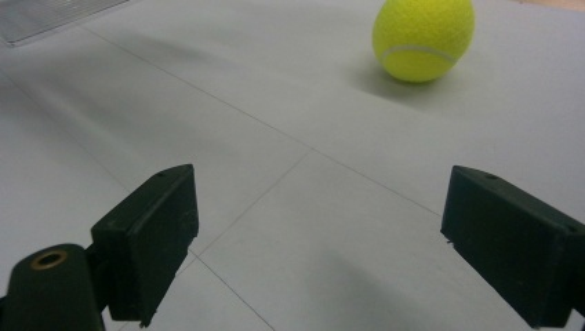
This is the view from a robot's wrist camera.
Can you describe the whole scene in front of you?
I'm looking across a whitish surface crossed by thin, straight dark lines, with a bright yellow-green tennis ball near the top right. Part of a clear, tray-like object is visible at the top left corner. The two dark jaws of my gripper are open at the lower left and right.
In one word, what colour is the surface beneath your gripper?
White
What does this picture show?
A yellow-green tennis ball rests on a pale surface marked with thin lines, seen between the two dark jaws of my gripper.
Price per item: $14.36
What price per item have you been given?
The price per item is $14.36.
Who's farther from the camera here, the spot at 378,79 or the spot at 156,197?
The more distant is the spot at 378,79.
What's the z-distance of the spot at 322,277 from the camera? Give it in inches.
The camera is 5.5 in from the spot at 322,277.
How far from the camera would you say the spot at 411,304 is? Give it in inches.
Roughly 5.1 in from the viewpoint.
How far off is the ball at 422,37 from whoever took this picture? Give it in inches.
Looks like 7.4 in.
